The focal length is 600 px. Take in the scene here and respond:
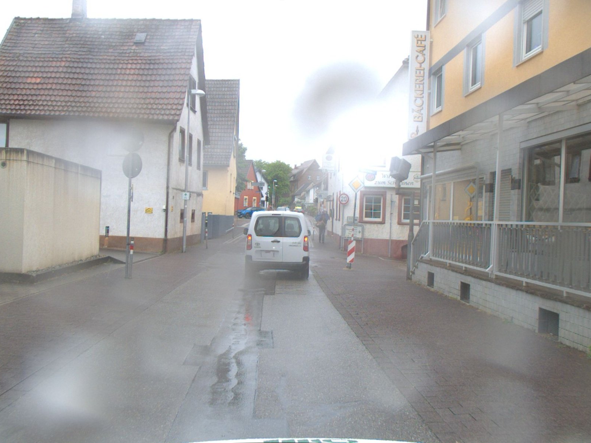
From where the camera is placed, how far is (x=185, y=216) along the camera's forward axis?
86.6ft

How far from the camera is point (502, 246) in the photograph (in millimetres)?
10146

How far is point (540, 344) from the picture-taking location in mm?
7689

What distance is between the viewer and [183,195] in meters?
24.4

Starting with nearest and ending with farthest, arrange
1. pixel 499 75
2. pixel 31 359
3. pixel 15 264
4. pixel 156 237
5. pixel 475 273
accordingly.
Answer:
pixel 31 359
pixel 475 273
pixel 15 264
pixel 499 75
pixel 156 237

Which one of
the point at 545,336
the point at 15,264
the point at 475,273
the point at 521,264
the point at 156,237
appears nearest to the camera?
the point at 545,336

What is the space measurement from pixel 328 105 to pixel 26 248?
11.8 metres

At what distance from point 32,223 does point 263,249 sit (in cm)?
580

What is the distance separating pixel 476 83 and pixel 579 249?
30.8 feet

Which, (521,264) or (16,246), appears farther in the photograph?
(16,246)

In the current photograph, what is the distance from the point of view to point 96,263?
16.4 metres

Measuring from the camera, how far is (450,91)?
57.6 feet

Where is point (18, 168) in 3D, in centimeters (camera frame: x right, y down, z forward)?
(-564, -102, 1198)

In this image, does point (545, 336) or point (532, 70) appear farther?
point (532, 70)

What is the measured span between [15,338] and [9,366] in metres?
1.39

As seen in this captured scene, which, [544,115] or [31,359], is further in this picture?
[544,115]

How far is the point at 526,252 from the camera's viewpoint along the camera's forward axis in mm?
9175

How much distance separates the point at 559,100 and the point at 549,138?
1.72m

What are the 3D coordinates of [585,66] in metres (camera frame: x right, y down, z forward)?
(3.46, -1.77, 7.22)

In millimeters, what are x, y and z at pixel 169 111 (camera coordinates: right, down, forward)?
(-5046, -4189, 23680)

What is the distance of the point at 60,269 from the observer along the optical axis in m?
13.3

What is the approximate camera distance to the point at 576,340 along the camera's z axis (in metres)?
7.49

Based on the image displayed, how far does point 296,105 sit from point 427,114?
4.50 meters
